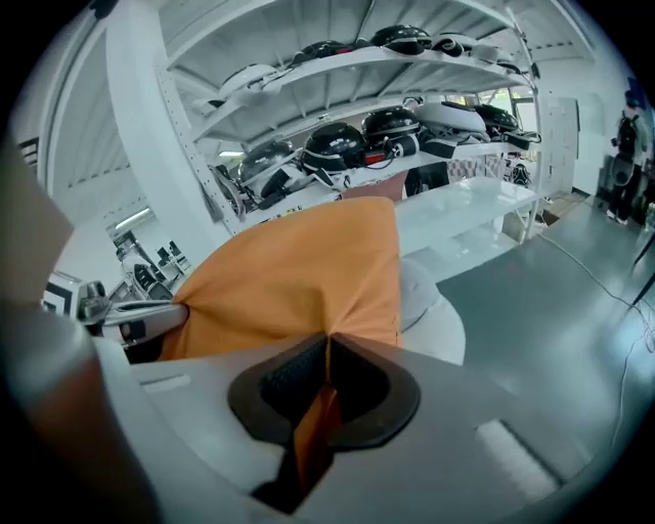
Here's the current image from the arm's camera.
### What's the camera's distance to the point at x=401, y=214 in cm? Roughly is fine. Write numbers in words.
Ninety-seven centimetres.

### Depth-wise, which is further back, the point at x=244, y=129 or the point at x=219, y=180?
The point at x=244, y=129.

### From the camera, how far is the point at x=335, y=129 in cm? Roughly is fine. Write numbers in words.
Fifty-four centimetres.

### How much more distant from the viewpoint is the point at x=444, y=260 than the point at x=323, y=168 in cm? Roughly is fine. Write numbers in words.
Thirty-nine centimetres.

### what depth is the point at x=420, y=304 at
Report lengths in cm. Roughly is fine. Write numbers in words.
Forty-nine centimetres.

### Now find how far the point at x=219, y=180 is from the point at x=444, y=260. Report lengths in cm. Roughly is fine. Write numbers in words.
One hundred thirty-six centimetres.

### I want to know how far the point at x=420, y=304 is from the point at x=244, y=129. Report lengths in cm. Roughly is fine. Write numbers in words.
One hundred eighteen centimetres.

